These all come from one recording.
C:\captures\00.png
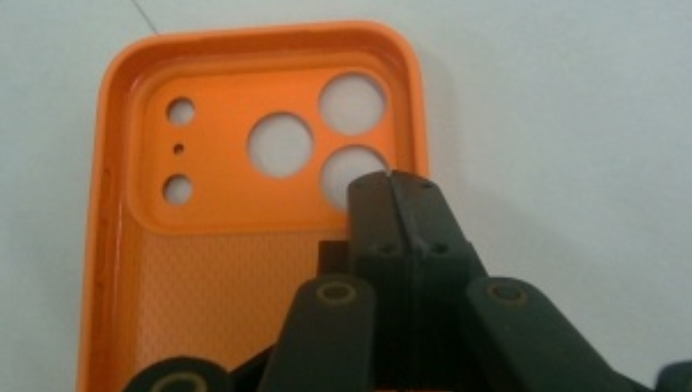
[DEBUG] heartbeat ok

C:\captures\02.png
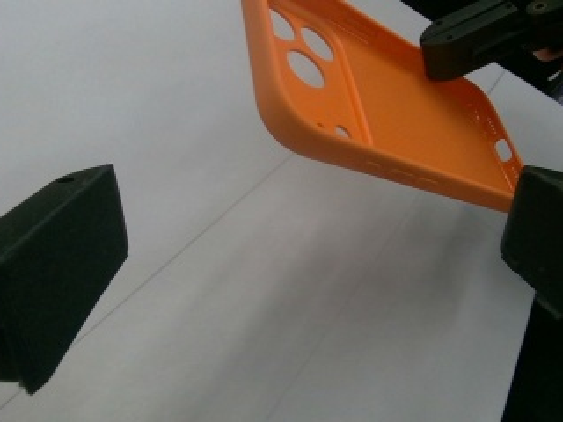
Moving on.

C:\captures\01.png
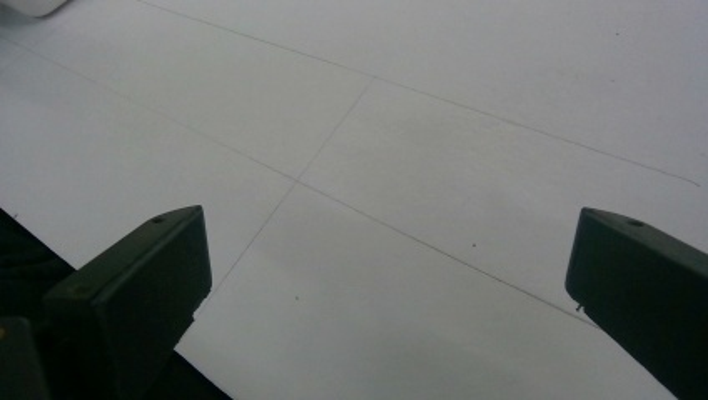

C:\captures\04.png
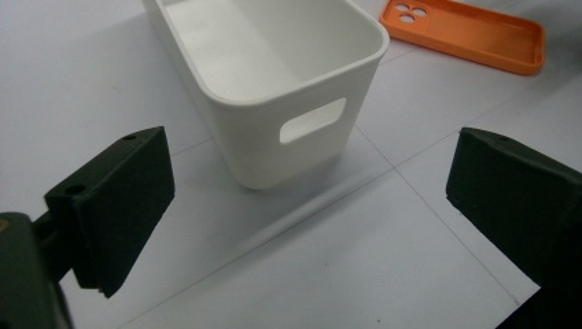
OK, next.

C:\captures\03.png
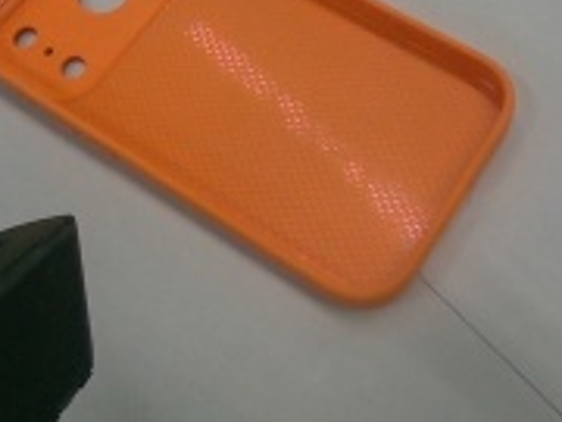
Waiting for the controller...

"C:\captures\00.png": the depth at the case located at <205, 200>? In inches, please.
About 4.8in.

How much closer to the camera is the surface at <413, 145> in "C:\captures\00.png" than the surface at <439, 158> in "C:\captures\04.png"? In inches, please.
4.1in.

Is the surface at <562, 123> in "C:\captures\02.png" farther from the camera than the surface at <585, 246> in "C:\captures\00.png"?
Yes.

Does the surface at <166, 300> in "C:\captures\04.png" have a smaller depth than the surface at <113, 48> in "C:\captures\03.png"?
Yes.

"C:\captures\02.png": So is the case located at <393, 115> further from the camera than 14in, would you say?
No.

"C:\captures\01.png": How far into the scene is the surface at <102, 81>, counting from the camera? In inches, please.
About 11.4in.

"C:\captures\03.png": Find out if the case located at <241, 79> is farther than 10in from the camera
No.

